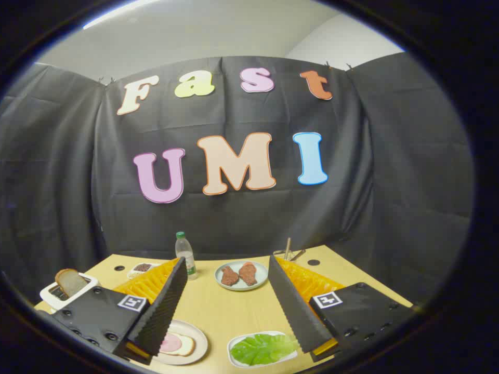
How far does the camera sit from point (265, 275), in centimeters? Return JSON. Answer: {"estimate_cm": 57.3}
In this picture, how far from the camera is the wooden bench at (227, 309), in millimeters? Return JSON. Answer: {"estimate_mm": 376}
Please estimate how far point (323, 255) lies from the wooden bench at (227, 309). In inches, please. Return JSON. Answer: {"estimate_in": 21.9}
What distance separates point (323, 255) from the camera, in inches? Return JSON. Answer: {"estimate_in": 28.5}
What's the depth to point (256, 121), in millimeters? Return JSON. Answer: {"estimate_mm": 804}
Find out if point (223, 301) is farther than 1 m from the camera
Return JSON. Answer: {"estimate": false}
